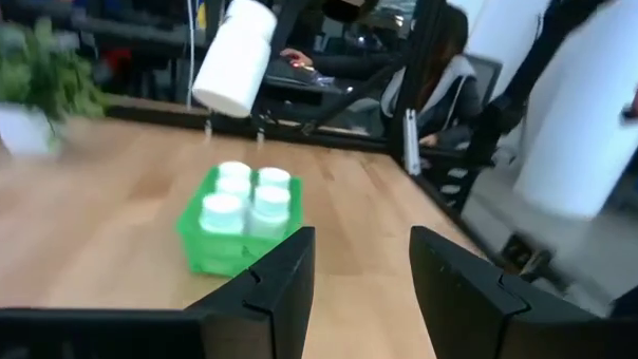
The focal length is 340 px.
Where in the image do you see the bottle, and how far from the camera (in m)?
(233, 58), 0.223 m

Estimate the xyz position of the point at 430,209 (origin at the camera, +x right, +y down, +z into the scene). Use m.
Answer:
(0.187, 0.051, 0.571)

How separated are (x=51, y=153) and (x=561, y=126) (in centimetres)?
332.7

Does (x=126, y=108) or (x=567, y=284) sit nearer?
(x=567, y=284)

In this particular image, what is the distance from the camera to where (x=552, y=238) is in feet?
7.71

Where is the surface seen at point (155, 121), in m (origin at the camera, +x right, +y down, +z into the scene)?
(-0.344, -0.121, 0.719)

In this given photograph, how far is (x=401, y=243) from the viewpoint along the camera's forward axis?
45.1cm

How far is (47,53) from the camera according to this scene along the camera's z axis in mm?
477

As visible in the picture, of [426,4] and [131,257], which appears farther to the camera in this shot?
[426,4]

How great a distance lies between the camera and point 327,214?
0.49 metres

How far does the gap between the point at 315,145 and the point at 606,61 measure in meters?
2.82

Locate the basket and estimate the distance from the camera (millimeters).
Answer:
[226,249], 314 millimeters

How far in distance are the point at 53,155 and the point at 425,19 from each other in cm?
69.6

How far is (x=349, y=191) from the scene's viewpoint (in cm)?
57.9

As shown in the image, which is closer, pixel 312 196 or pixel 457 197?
pixel 312 196

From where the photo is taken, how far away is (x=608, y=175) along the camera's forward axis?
2.65m

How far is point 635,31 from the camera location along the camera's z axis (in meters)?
2.33

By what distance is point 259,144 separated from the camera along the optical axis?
714mm

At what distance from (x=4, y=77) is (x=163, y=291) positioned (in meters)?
0.36
